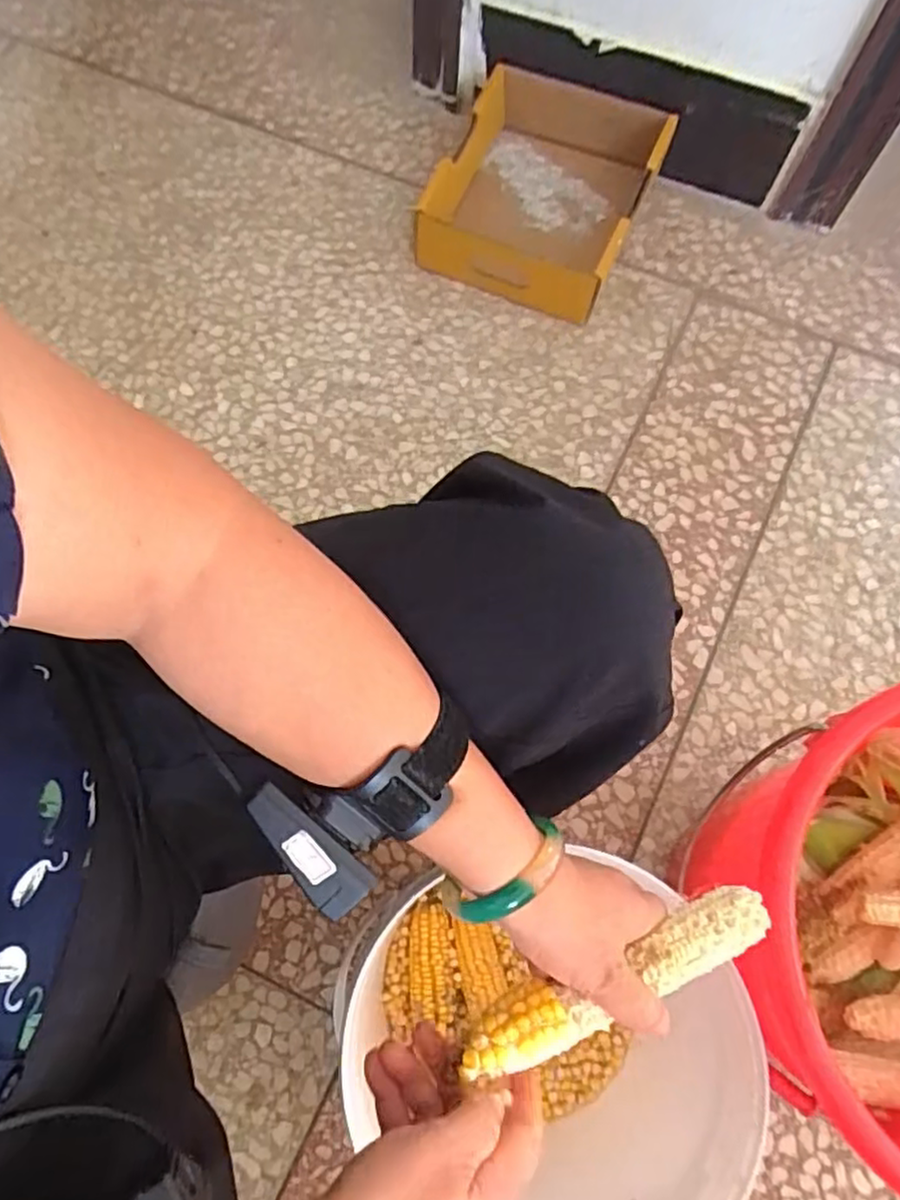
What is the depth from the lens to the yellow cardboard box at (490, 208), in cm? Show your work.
Edge pixels: (576, 86), (498, 297)
Actual size across the view ≈ 27.8 cm
Apparent size = √((576 - 498)² + (297 - 86)²) = 225 px
Focal length ≈ 690 px
Depth = focal length × actual size / apparent size = 690 × 27.8 / 225 = 85.3 cm
